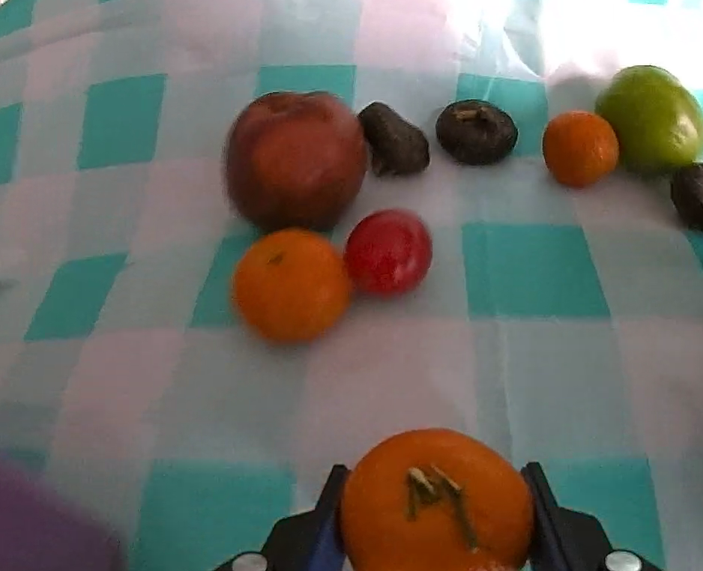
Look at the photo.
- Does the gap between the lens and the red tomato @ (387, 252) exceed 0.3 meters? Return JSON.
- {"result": false}
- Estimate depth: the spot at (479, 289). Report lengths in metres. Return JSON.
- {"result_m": 0.17}
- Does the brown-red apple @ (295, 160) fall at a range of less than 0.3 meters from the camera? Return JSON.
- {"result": true}
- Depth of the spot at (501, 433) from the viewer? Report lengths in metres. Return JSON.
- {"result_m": 0.13}
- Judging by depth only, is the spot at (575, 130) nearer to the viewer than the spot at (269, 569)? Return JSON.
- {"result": false}
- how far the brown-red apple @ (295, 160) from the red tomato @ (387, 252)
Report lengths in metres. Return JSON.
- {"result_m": 0.05}
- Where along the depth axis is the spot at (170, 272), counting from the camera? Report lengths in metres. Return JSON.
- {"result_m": 0.21}
